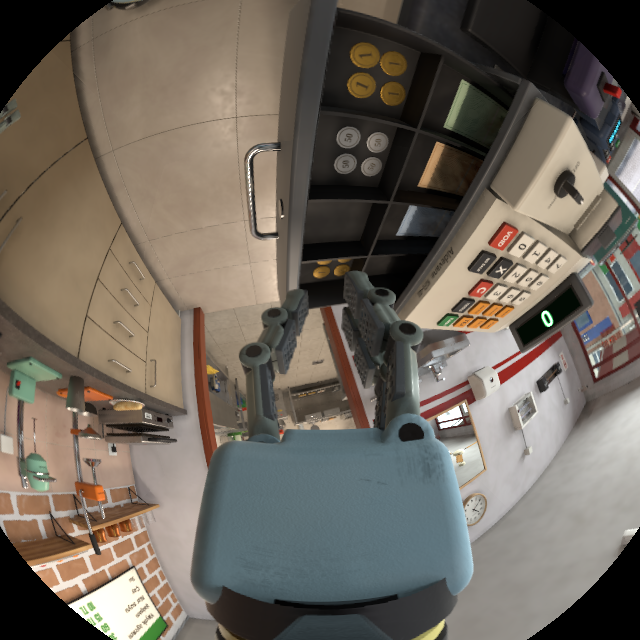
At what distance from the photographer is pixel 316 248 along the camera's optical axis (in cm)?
27.5

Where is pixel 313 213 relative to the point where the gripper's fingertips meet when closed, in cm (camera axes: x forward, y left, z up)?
(9.2, 1.1, 11.1)

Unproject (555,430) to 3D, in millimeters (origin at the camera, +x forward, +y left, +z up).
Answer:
(1485, -2873, -1348)

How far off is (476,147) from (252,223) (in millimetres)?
283

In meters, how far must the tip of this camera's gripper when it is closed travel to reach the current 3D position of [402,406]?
0.089

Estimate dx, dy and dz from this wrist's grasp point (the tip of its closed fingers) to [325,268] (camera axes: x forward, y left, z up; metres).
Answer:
(0.181, -0.004, 0.067)

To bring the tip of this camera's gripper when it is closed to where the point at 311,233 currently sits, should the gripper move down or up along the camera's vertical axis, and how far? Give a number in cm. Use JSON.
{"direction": "up", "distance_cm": 9.7}

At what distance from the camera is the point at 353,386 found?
1576 millimetres

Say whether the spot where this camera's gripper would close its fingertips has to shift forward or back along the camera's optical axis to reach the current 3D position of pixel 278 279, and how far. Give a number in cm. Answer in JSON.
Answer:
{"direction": "forward", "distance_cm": 15.9}

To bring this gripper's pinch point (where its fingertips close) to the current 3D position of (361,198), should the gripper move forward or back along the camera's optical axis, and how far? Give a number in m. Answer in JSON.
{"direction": "forward", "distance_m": 0.057}

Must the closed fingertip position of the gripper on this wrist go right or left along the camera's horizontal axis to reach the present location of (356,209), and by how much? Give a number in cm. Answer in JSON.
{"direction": "right", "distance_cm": 3.9}

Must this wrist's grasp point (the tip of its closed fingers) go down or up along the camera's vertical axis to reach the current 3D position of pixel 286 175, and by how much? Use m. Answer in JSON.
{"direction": "up", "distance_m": 0.094}

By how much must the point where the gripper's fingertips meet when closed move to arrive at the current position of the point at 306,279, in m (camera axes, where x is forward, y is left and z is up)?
(0.196, 0.024, 0.053)

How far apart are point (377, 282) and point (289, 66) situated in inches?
12.86

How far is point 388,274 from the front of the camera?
38.3 cm

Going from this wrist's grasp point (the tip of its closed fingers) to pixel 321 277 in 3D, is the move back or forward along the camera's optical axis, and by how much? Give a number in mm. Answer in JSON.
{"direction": "forward", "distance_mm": 198}

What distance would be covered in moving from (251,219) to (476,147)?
11.10 inches

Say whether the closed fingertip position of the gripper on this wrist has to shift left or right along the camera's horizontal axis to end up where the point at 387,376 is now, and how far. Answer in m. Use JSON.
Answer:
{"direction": "right", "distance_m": 0.025}

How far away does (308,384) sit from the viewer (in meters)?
5.250

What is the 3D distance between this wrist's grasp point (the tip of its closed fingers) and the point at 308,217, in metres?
0.145
